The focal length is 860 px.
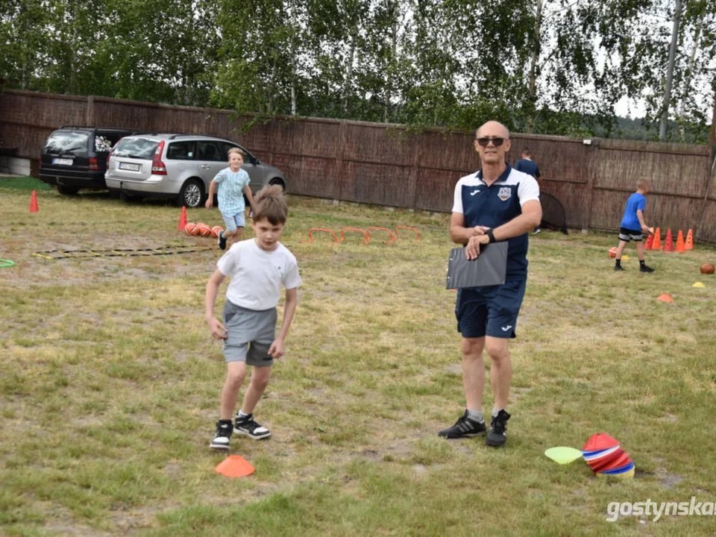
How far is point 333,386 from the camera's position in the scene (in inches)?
262

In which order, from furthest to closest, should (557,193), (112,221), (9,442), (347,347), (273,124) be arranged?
(273,124), (557,193), (112,221), (347,347), (9,442)

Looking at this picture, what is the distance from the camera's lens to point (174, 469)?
4.78 metres

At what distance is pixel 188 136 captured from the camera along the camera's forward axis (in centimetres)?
1949

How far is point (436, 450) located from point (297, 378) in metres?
1.73

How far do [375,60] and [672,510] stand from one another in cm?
2325

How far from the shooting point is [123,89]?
1170 inches

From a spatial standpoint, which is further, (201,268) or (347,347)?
(201,268)

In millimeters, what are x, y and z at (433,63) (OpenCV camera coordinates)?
(2040, -5518, 23069)

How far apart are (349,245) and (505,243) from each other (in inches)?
394

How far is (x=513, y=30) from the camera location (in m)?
24.2

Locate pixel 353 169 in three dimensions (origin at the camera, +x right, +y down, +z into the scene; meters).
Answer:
(-0.13, -2.73, 23.67)

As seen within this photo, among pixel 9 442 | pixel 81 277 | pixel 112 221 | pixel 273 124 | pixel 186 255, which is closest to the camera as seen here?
pixel 9 442

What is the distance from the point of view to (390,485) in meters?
4.70

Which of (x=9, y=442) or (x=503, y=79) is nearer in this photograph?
(x=9, y=442)

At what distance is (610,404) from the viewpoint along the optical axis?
21.7 ft

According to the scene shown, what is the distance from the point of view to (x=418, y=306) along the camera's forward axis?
33.4 feet

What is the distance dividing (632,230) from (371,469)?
33.1 ft

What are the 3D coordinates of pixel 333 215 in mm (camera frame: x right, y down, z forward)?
(-600, -1301, 21170)

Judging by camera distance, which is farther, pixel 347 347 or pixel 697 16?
pixel 697 16

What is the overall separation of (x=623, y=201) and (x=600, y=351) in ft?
42.1

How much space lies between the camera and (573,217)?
68.5 ft

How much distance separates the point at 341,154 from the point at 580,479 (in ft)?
63.6
